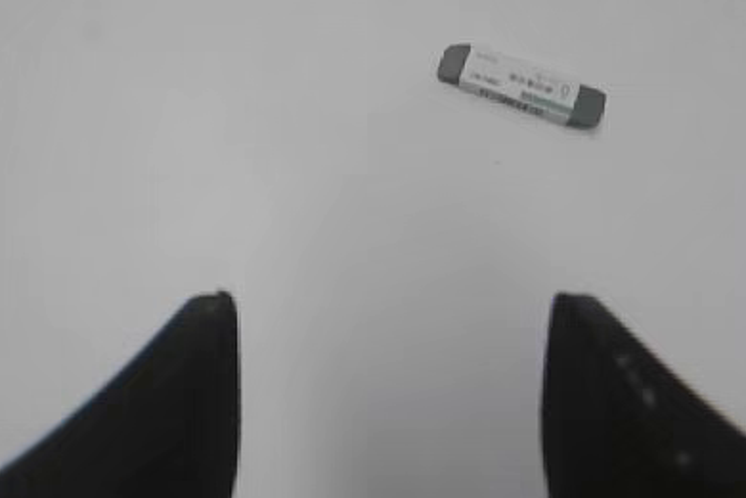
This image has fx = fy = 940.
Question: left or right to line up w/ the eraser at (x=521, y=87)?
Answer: right

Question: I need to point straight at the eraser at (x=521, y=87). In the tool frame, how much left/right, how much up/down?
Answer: right 5.5 cm, down 4.6 cm

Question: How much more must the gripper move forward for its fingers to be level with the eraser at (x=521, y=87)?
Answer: about 24.4 cm

